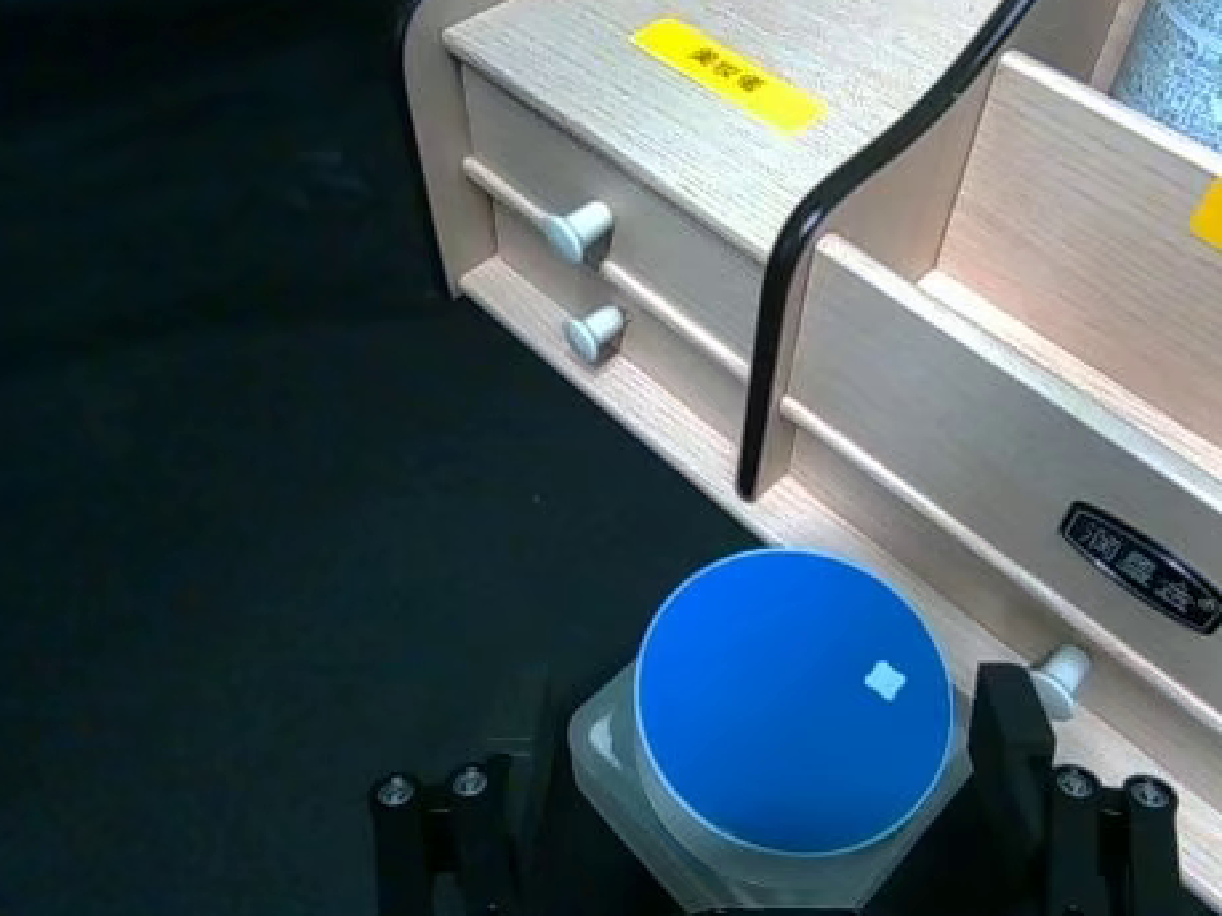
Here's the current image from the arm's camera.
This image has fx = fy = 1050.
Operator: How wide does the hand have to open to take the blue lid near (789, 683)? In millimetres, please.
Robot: 52 millimeters
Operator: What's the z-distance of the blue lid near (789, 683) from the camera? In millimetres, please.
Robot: 175 millimeters
